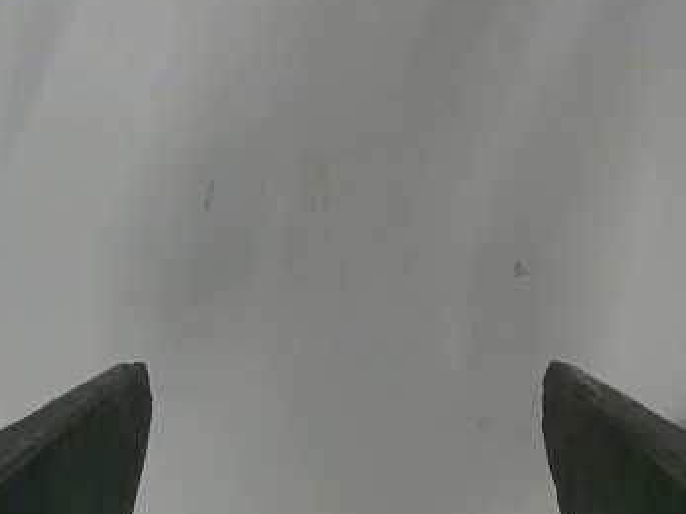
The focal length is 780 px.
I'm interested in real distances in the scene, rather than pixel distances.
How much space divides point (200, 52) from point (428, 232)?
0.335 feet

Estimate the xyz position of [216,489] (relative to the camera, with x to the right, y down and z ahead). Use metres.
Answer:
(-0.042, 0.076, 0.252)

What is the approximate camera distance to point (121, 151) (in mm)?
274

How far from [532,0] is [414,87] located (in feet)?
0.147

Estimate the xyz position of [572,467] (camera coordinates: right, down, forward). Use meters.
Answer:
(0.038, 0.035, 0.128)

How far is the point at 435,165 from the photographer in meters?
0.244

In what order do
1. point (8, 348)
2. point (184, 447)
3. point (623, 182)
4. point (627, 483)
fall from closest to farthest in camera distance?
point (627, 483), point (623, 182), point (184, 447), point (8, 348)

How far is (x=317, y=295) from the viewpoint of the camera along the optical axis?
0.821 feet

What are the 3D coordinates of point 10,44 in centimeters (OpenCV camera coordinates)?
(-12.4, -8.0, 29.0)

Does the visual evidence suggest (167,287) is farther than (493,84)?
Yes

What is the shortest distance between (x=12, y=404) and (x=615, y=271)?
0.691 feet

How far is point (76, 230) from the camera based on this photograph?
27.5 centimetres

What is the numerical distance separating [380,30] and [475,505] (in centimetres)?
15.3

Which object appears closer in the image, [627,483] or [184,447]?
[627,483]

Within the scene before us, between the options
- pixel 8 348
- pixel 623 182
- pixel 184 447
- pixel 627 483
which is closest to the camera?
pixel 627 483

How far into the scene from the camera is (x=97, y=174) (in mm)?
275

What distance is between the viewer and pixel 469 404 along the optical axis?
9.23 inches

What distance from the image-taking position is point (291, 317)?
0.825 ft

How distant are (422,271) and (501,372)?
0.040m

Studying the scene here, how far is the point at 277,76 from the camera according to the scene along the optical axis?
10.28 inches

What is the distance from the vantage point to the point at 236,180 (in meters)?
0.261

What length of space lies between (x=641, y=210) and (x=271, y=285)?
11.7 centimetres
